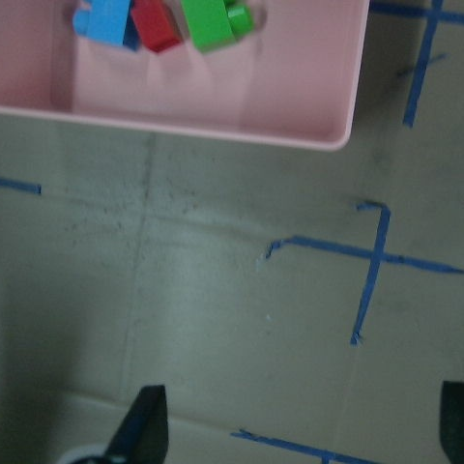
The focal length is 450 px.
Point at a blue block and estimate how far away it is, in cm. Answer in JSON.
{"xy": [105, 23], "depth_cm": 41.9}
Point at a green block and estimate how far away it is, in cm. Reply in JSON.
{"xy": [217, 21], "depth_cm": 40.7}
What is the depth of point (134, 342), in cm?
51.5
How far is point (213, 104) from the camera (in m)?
0.455
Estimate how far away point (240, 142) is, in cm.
45.9
